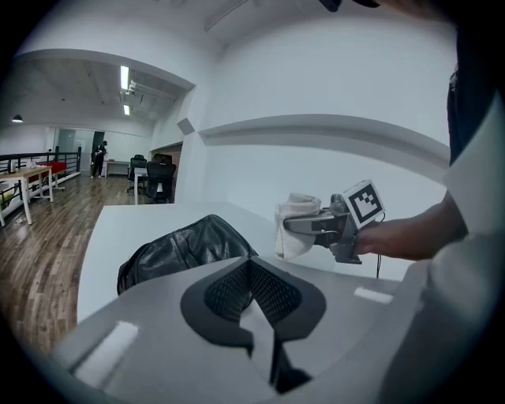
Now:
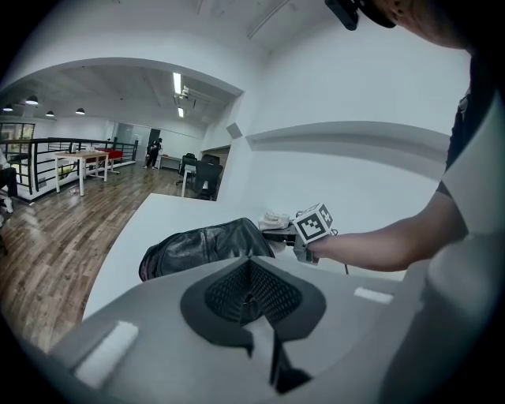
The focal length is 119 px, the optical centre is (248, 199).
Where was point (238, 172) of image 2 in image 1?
[194, 169]
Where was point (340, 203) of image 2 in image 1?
[295, 188]
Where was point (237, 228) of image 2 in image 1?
[207, 226]
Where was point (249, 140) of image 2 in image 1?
[202, 135]
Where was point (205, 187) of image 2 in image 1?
[160, 190]
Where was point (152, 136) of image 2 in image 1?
[96, 139]
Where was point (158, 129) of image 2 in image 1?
[103, 130]
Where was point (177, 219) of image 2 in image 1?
[139, 230]
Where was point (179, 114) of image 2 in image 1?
[125, 112]
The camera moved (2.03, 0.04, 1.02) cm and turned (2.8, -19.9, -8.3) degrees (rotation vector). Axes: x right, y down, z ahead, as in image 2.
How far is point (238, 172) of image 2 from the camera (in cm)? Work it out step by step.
In image 1: (194, 169)
Lens distortion: small
Without the rotation = (194, 169) rotated by (-2.8, 19.9, 8.3) degrees = (243, 173)
Parallax in x = 243 - 238 = 5 px, too small to triangulate
Depth by eye ≈ 161.1 cm
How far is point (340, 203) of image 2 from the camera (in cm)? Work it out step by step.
In image 1: (295, 188)
Lens distortion: too large to triangulate
Depth by eye ≈ 62.4 cm
